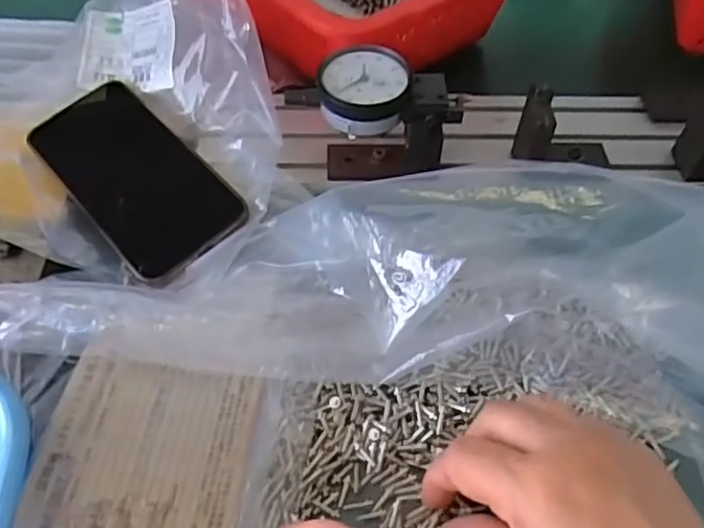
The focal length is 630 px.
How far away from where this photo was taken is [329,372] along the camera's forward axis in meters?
0.34

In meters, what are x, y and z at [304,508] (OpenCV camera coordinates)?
(-0.023, 0.118, 0.305)

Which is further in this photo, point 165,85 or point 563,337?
point 165,85

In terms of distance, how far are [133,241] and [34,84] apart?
0.18 meters

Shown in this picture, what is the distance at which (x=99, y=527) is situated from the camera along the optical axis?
0.27m

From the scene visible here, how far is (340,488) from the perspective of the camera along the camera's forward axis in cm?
31.3

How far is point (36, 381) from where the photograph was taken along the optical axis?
12.55 inches

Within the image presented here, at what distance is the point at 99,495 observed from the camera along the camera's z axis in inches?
10.84

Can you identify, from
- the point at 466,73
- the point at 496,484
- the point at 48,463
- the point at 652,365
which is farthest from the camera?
the point at 466,73

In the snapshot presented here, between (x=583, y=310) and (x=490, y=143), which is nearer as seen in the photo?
(x=583, y=310)

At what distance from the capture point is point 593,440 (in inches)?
10.26

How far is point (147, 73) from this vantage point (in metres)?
0.44

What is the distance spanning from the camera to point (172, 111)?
17.28 inches

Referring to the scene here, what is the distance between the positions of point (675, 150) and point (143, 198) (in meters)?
0.35

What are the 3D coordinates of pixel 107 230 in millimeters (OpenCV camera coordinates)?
(-147, -20, 381)

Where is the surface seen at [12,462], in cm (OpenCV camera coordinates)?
(-13.3, 7.8, 24.8)

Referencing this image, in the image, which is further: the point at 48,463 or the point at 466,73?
the point at 466,73

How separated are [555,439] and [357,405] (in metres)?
0.11

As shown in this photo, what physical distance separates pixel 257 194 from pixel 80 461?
0.595ft

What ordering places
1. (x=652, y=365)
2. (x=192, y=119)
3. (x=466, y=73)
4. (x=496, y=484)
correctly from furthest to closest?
(x=466, y=73)
(x=192, y=119)
(x=652, y=365)
(x=496, y=484)

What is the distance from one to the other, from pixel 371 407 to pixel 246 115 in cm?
20.6

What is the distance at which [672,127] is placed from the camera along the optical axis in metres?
0.44

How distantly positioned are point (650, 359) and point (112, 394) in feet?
0.95
